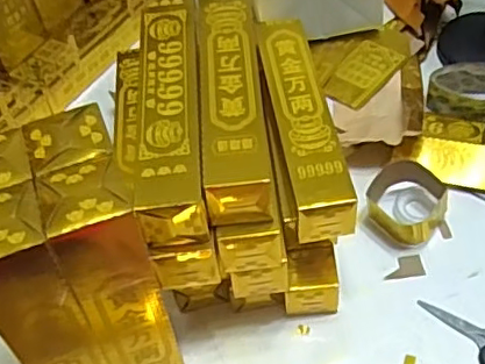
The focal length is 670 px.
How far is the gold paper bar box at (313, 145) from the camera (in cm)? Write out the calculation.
Endpoints: (286, 21), (331, 238)
Actual size ≈ 17.8 cm
Apparent size = √((331 - 286)² + (238 - 21)²) = 222 px
Distance = focal length × actual size / apparent size = 670 × 17.8 / 222 = 53.7 cm
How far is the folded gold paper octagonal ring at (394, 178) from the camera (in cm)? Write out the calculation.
Endpoints: (375, 176), (438, 228)
Actual size ≈ 7.2 cm
Apparent size = √((438 - 375)² + (228 - 176)²) = 82 px
Distance = focal length × actual size / apparent size = 670 × 7.2 / 82 = 58.8 cm
